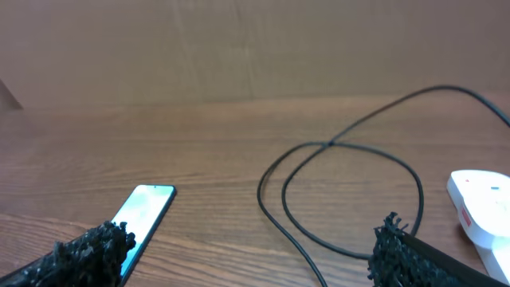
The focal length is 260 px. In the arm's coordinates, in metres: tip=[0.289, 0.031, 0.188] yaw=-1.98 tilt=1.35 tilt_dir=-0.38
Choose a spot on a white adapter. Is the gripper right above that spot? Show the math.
White adapter: at (479, 187)
Where the gripper would land: below the image
Error right in the image ≈ 0.234 m
Error up in the image ≈ 0.148 m
Image right, in the arm's axes = (cos(yaw), sin(yaw)) = (cos(-1.98), sin(-1.98)) = (-0.398, -0.917)
Image up, in the arm's axes = (-sin(yaw), cos(yaw)) = (0.917, -0.398)
Move = error right · image right + error up · image up = 0.234 · (-0.398, -0.917) + 0.148 · (0.917, -0.398) = (0.043, -0.273) m
New position = tip + move = (0.289, 0.031) + (0.043, -0.273) = (0.332, -0.242) m
Length of the move = √(0.043² + (-0.273)²) = 0.276 m
Lined up (within 0.02 m)? 0.276 ≥ 0.02, so no
